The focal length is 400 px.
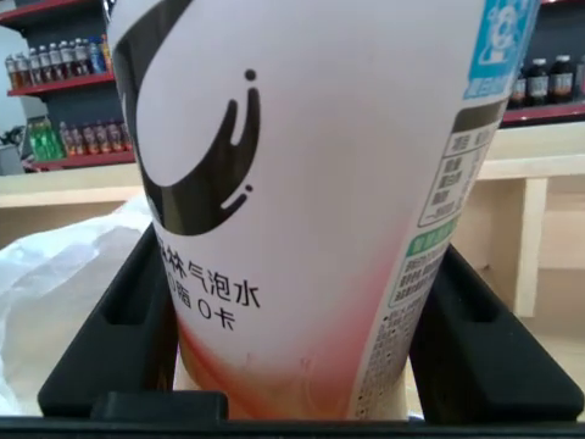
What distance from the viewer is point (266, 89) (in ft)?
0.176

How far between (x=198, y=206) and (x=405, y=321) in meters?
0.048

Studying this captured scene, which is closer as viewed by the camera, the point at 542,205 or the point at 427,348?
the point at 427,348

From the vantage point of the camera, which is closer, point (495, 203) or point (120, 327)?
point (120, 327)

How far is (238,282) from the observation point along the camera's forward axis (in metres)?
0.070

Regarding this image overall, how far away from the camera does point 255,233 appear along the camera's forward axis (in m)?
0.064

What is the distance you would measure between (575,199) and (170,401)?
53.4 centimetres

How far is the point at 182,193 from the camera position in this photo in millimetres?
65

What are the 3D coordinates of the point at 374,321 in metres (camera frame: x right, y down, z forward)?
(0.015, 0.019, 0.077)

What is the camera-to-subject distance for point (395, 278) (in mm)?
73

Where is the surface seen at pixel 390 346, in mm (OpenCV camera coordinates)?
(20, 27, 85)

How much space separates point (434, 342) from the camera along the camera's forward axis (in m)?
0.089

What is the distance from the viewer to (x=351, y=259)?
67mm

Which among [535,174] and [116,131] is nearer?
[535,174]

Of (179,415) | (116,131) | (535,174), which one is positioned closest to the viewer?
(179,415)

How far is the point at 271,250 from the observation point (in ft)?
0.215

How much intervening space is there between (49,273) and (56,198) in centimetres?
12.0

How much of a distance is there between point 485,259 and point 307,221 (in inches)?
19.96

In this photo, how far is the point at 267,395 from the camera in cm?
8.5

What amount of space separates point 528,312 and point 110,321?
0.494 meters

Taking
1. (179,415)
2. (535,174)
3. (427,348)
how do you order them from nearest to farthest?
1. (179,415)
2. (427,348)
3. (535,174)

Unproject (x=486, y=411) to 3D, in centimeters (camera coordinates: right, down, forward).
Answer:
(3.2, 3.2, 6.9)

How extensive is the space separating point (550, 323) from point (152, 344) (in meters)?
0.491
